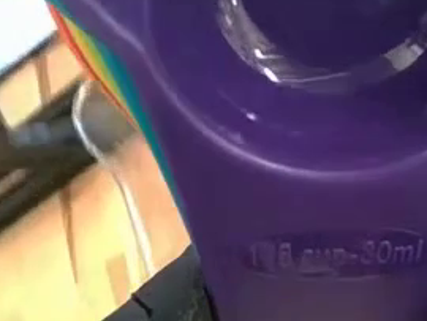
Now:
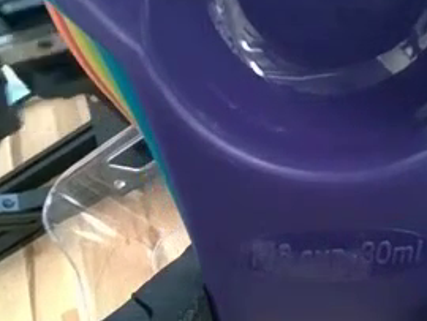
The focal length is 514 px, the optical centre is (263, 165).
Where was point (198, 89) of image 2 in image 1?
moved
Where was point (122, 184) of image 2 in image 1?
hidden
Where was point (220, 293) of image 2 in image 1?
on the gripper
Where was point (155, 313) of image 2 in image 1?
on the gripper
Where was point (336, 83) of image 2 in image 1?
moved
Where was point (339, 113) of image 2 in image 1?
moved
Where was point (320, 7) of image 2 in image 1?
moved
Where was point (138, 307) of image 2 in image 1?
on the gripper
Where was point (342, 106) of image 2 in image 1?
moved
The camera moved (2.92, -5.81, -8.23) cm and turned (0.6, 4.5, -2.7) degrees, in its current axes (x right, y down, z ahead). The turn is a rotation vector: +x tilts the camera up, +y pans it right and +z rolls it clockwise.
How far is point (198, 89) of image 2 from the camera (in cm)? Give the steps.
In image 1: it moved, so can't triangulate
Depth ≈ 6.3 cm
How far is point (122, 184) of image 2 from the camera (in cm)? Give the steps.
In image 1: hidden, so can't triangulate
Depth ≈ 43.0 cm
